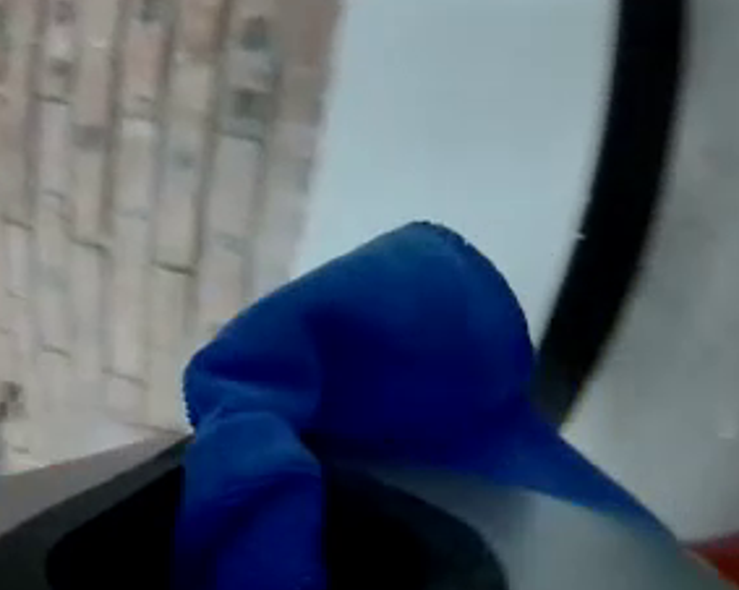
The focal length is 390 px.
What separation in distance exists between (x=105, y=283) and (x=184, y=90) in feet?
0.830

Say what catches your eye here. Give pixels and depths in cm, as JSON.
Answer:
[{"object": "blue cloth", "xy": [340, 364], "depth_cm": 10.4}]

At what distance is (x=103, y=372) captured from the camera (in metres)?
0.458

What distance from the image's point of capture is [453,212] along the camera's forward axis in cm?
37.2

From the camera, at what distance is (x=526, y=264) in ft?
1.242

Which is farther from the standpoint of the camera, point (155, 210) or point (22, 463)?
point (22, 463)

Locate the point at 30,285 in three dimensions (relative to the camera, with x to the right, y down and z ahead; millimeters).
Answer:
(-445, 0, 401)

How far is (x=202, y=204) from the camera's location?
1.255 ft

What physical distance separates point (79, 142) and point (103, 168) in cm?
4.3

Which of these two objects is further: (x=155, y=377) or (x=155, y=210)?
(x=155, y=377)

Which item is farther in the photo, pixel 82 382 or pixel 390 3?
pixel 82 382

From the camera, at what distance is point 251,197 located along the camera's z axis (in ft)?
1.262

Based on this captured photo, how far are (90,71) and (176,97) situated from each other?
0.364 feet

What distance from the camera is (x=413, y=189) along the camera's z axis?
36.9cm

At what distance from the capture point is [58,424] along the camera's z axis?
49.6 centimetres

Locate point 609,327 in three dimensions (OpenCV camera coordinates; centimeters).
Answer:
(24.9, 3.7, 40.7)

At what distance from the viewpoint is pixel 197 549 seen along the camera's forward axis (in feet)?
0.241

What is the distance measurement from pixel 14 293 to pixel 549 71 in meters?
0.684
